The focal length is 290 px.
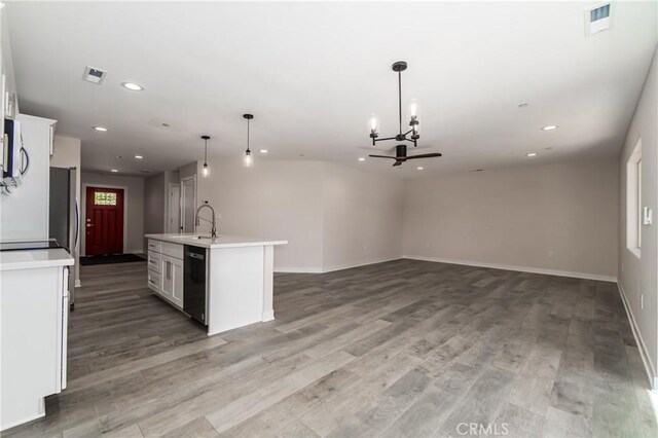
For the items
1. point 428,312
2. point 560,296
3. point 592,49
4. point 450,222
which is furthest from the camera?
point 450,222

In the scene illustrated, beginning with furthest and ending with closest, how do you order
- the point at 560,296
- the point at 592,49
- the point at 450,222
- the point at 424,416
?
the point at 450,222 → the point at 560,296 → the point at 592,49 → the point at 424,416

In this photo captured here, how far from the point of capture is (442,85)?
2.74m

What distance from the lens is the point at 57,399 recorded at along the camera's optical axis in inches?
72.6

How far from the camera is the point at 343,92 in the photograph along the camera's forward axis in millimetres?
2904

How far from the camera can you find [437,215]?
8.14 meters

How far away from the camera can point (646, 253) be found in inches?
102

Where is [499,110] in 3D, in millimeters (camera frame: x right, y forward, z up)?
(1913, 3291, 1219)

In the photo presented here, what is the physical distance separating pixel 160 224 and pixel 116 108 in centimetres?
505

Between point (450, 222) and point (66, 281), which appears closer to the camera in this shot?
point (66, 281)

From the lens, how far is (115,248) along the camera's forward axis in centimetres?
868

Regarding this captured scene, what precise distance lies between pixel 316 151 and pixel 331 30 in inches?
137

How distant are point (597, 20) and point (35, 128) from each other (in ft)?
16.1

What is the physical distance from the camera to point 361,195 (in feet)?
23.6

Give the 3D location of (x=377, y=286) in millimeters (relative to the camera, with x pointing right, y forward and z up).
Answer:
(847, 5074, -1167)

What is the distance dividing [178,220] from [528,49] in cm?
763

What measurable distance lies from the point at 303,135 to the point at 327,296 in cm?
243

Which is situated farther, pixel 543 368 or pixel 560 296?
pixel 560 296

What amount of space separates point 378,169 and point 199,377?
5.91 meters

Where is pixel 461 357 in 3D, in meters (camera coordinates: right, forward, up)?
(1.13, 2.50, -1.18)

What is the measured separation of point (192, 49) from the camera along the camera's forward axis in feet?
7.25

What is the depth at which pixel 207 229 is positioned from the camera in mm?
6488

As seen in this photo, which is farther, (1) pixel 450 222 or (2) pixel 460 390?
(1) pixel 450 222
